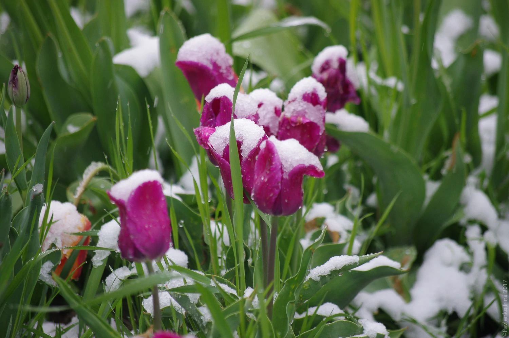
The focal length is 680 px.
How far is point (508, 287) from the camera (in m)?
0.61
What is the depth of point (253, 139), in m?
0.42
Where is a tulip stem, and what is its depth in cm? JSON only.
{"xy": [272, 263], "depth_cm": 45.0}
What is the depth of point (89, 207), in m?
0.59
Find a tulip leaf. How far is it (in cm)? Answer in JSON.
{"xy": [175, 87], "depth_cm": 62.0}
